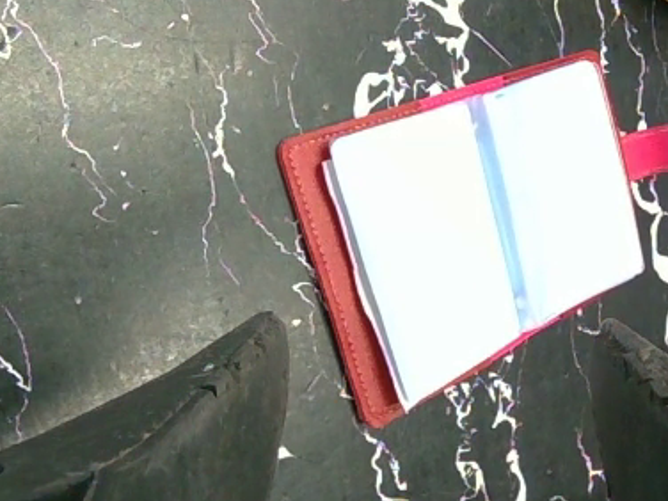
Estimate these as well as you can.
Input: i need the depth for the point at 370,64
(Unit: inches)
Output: 10.6 inches
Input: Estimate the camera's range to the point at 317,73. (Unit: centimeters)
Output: 26.0 centimeters
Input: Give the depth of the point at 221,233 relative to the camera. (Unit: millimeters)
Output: 246 millimeters
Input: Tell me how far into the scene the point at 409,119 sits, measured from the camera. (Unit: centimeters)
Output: 27.0 centimeters
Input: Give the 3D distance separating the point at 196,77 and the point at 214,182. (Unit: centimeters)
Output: 3.2 centimeters
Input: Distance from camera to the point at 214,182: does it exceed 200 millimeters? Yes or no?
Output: yes
